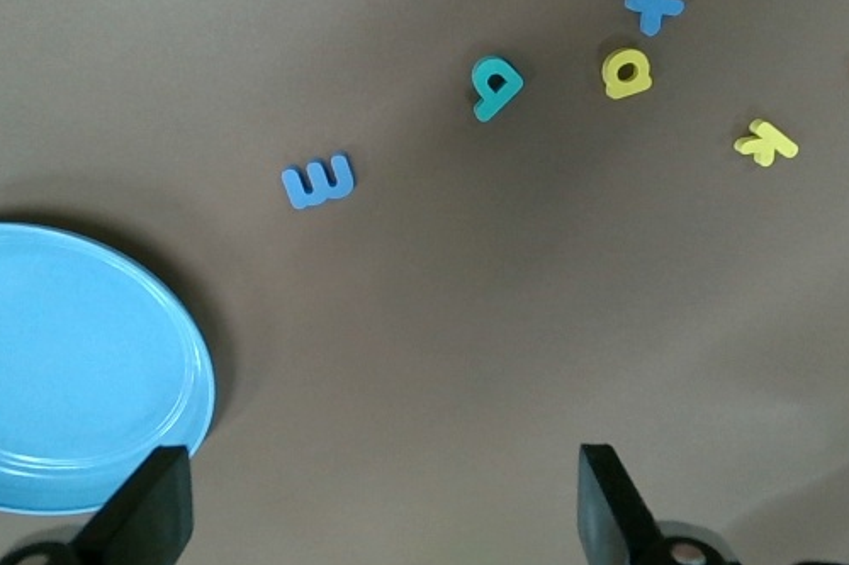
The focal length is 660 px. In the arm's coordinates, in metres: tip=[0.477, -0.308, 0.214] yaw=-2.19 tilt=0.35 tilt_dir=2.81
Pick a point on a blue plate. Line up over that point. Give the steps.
Blue plate: pixel (39, 357)
Where the gripper would land: (366, 163)
Gap right in the image ≈ -0.195 m
Gap up in the image ≈ -0.105 m
Image right, in the arm's axes = (cos(yaw), sin(yaw)) = (cos(-2.19), sin(-2.19)) = (-0.580, -0.814)
Image up, in the arm's axes = (-sin(yaw), cos(yaw)) = (0.814, -0.580)
Move = gap right × image right + gap up × image up = -0.195 × (-0.580, -0.814) + (-0.105) × (0.814, -0.580) = (0.028, 0.220) m
New position = tip + move = (0.477, -0.308) + (0.028, 0.220) = (0.505, -0.088) m
Length of the move = √(0.028² + 0.220²) = 0.222 m
Lined up already (within 0.02 m)? 0.222 ≥ 0.02, so no
